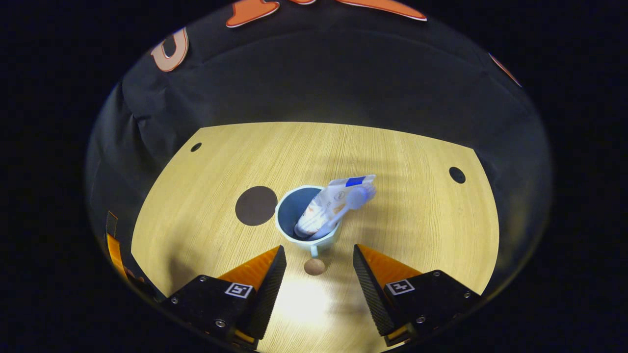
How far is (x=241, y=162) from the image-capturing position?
0.37 metres

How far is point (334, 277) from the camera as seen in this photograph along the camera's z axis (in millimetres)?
199

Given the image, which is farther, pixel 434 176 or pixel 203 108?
pixel 203 108

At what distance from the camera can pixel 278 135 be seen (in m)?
0.41

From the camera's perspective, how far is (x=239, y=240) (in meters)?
0.24

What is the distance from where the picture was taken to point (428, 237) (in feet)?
0.68

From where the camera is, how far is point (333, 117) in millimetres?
381

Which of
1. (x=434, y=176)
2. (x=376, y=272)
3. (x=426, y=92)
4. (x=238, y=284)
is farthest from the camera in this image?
(x=434, y=176)

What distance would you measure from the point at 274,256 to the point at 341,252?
138 millimetres

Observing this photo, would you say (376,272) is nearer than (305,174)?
Yes

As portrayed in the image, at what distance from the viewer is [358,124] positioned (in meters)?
0.39

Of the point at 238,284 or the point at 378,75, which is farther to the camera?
the point at 378,75

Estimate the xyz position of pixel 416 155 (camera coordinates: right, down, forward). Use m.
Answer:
(0.244, -0.068, 0.318)

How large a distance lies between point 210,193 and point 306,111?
34.1 cm

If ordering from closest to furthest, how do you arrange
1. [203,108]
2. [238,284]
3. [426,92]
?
[238,284] → [426,92] → [203,108]

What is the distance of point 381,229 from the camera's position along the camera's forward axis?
0.24 metres

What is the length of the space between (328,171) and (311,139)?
12.1 cm

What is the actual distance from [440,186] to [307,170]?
30.0 centimetres

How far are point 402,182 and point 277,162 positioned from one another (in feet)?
0.90

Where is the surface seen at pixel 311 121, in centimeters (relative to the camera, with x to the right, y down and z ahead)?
(-1.1, -18.9, 41.9)

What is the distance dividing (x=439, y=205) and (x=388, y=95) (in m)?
0.28

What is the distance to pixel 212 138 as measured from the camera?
46.2 centimetres

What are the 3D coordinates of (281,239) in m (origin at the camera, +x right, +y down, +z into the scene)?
(-0.057, 0.112, 0.245)
